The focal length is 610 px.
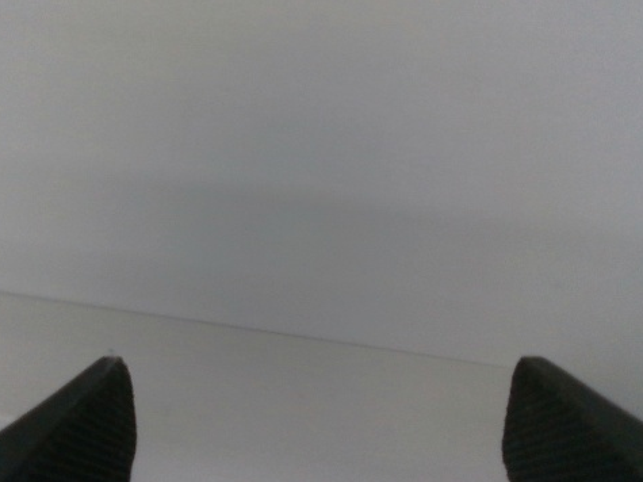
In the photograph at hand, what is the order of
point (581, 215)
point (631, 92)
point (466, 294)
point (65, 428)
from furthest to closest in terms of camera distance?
point (466, 294) → point (581, 215) → point (631, 92) → point (65, 428)

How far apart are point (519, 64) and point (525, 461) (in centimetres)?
48.8

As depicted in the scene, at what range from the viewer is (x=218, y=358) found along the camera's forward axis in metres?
0.627

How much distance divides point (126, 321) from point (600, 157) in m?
0.497

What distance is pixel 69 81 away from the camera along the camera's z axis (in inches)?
22.72

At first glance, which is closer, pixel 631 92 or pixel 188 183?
pixel 631 92

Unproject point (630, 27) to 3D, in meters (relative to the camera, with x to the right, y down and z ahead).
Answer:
(0.254, -0.176, 0.522)

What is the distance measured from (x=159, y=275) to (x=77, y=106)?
7.78 inches

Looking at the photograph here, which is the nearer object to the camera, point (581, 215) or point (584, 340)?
point (581, 215)

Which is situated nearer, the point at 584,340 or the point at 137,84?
the point at 137,84

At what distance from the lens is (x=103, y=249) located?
26.01 inches

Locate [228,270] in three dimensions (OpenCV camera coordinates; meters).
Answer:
(-0.101, 0.032, 0.659)

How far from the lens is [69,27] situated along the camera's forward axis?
554mm

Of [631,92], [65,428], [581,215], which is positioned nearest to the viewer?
[65,428]

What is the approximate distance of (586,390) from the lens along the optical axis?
0.104 m

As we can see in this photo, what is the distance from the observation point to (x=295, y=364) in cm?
63.7

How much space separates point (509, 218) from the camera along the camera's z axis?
23.87 inches

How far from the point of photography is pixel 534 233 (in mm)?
612

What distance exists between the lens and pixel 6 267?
2.254ft

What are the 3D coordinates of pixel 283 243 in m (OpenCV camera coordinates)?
(-0.040, 0.002, 0.639)

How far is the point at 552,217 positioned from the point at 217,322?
36.9cm

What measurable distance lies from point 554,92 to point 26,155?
1.678ft

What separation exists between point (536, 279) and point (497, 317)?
2.29 inches
